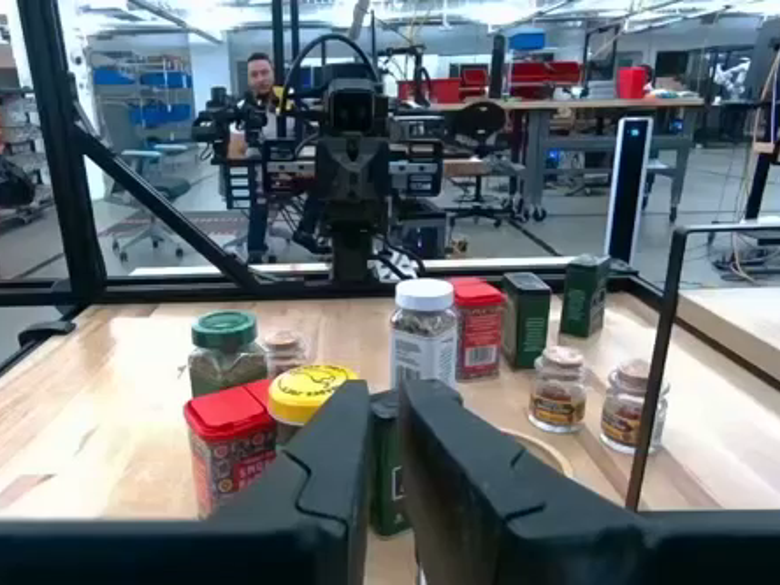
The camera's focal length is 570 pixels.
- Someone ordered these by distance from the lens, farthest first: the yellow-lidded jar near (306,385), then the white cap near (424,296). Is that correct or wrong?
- Wrong.
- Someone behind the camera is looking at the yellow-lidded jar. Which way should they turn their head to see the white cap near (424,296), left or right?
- Right.
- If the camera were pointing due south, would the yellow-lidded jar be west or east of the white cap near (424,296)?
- East.
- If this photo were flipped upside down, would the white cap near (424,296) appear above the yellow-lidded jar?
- No.
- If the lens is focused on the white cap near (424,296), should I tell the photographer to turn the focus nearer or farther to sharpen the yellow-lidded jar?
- Nearer.
